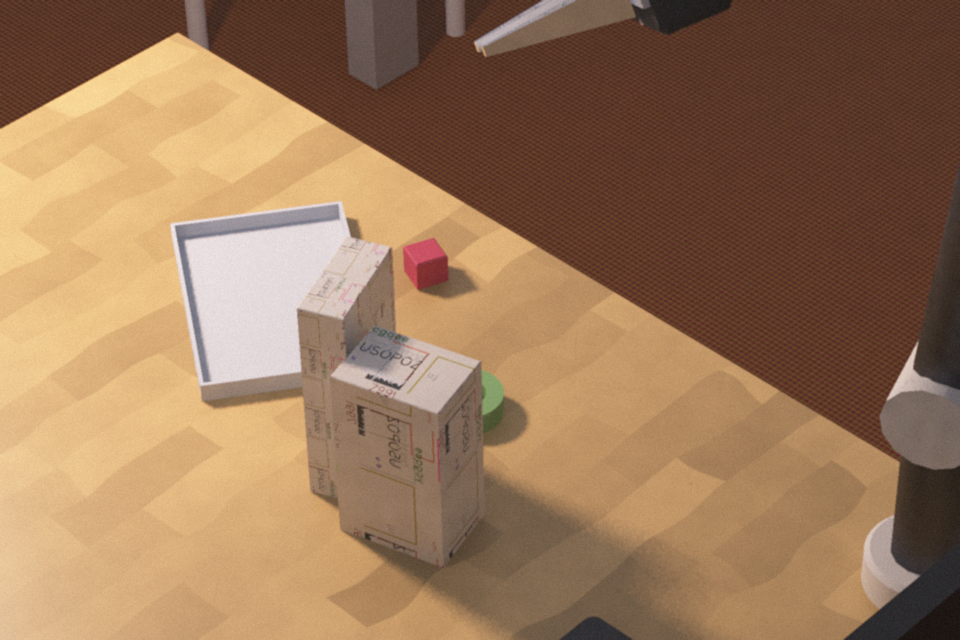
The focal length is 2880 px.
the block at pixel (425, 263) distance from viewpoint (feet): 7.8
camera range to the box at pixel (409, 445) (feet): 6.8
nearer of the point at (926, 548) and the tray at pixel (252, 292): point at (926, 548)
closer to camera (the point at (192, 410) vs the point at (928, 267)): point at (192, 410)
the box at pixel (409, 445)–the tray at pixel (252, 292) distance (feet): 1.2
